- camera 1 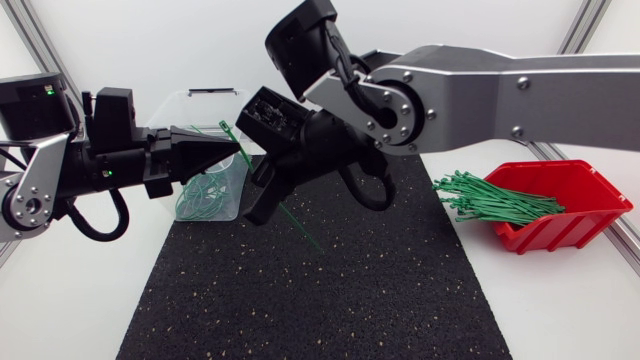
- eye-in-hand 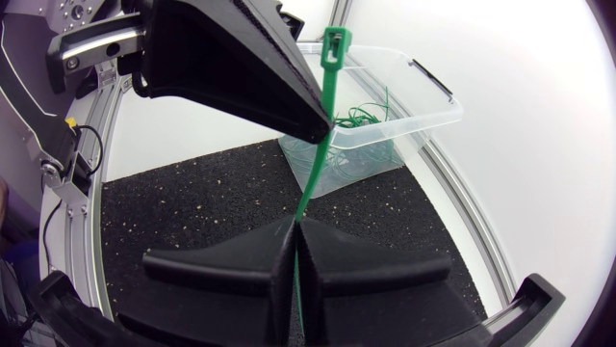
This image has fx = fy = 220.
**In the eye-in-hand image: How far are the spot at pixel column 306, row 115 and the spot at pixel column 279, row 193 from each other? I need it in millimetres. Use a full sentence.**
Measured point to point, the spot at pixel column 306, row 115 and the spot at pixel column 279, row 193 are 279 millimetres apart.

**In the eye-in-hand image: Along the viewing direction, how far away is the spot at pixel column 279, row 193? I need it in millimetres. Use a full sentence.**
The picture puts the spot at pixel column 279, row 193 at a depth of 341 millimetres.

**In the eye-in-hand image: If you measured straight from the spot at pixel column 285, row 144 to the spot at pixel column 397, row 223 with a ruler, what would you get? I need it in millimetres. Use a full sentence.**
Measured in 3D, the distance from the spot at pixel column 285, row 144 to the spot at pixel column 397, row 223 is 237 millimetres.

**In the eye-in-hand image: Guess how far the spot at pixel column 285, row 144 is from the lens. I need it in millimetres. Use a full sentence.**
The spot at pixel column 285, row 144 sits 371 millimetres from the camera.

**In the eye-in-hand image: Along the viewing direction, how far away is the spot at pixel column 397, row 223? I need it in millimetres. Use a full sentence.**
Measured from the camera, the spot at pixel column 397, row 223 is 341 millimetres away.

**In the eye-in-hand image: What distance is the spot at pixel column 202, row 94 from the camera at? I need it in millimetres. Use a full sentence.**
From the lens, the spot at pixel column 202, row 94 is about 82 millimetres away.

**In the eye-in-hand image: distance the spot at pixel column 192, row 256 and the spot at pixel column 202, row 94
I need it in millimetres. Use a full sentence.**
The actual distance between the spot at pixel column 192, row 256 and the spot at pixel column 202, row 94 is close to 67 millimetres.

